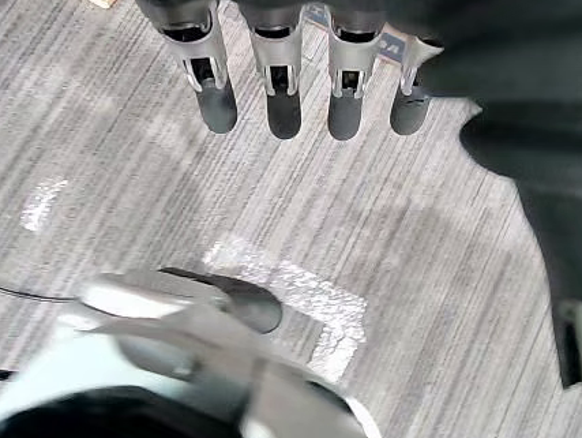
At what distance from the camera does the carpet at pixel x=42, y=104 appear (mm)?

About 566 mm.

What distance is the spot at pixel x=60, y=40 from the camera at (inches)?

Around 22.5 in.

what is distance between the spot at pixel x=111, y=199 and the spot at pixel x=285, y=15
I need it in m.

I get 0.495 m.

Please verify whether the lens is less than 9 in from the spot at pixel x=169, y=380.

Yes.

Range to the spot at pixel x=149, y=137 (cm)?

It's 56.8 cm away.

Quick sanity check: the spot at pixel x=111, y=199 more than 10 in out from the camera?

Yes.

